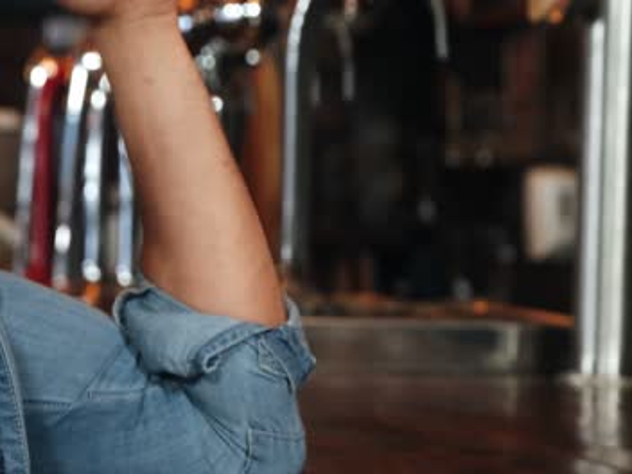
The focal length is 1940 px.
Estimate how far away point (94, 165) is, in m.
3.568
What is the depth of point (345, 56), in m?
2.266
